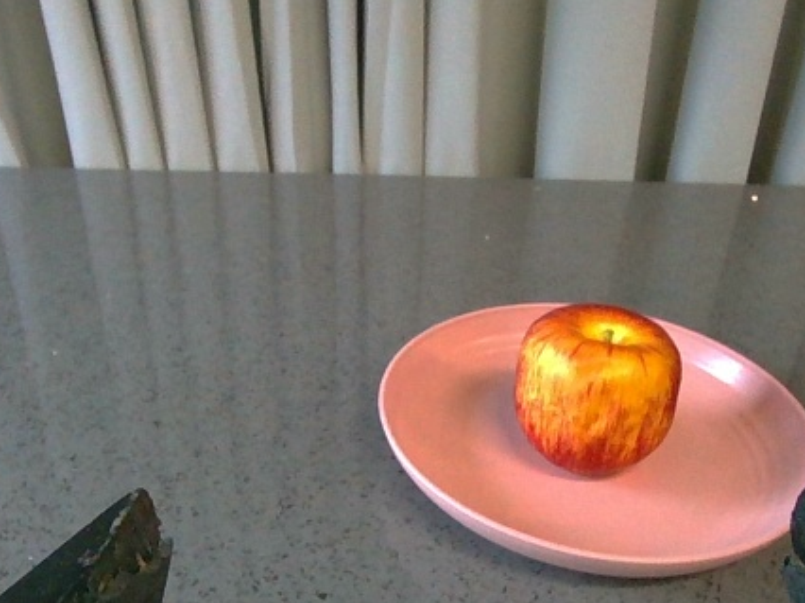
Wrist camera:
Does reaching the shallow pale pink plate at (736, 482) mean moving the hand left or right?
Right.

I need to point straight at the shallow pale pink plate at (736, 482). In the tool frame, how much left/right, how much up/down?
It's 14.0 cm to the right and 14.7 cm down in the gripper's frame.

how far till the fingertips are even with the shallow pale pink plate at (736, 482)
The shallow pale pink plate at (736, 482): 17.4 cm.

